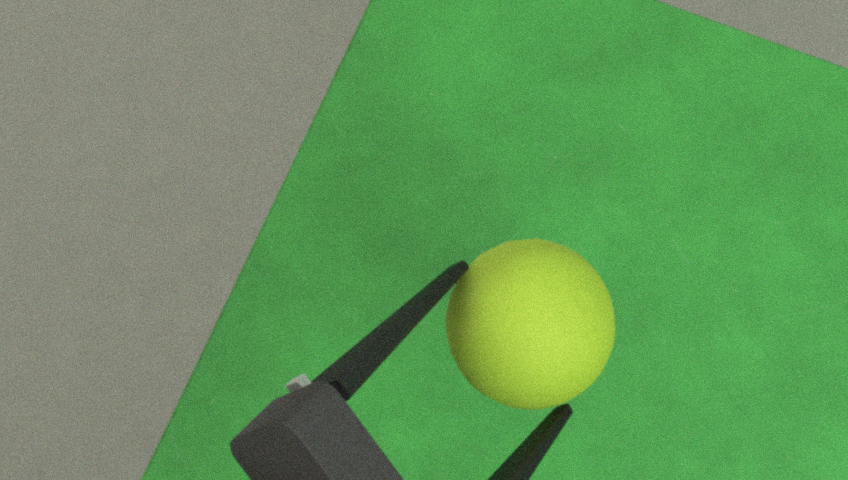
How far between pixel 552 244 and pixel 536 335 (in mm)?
51

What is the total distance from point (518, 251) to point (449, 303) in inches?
1.66

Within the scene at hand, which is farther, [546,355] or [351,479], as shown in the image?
[546,355]

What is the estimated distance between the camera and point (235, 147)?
1951 millimetres

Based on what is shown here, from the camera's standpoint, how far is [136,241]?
75.26 inches

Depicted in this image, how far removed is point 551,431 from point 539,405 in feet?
0.04

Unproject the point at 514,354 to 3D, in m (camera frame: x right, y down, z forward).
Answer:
(0.041, 0.052, 0.824)

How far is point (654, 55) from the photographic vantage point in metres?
1.05

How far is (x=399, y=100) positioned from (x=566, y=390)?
0.26m

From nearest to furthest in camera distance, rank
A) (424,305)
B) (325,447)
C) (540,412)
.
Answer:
(325,447)
(424,305)
(540,412)

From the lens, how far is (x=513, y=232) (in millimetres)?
1012

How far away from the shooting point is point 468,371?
2.768 feet

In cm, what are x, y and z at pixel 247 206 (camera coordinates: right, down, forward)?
(-18.6, -3.5, 192.6)

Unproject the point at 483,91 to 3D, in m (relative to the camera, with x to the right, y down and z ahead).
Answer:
(0.034, -0.085, 1.043)

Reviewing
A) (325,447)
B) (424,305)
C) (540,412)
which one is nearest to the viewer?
(325,447)

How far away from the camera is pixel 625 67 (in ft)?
3.44

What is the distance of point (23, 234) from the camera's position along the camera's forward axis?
6.281 feet

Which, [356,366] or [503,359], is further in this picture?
[503,359]

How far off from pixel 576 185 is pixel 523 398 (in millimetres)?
214

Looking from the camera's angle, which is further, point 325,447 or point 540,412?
point 540,412

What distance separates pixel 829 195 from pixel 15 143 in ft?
3.76

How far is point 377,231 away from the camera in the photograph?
39.84 inches

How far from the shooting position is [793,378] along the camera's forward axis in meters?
0.98
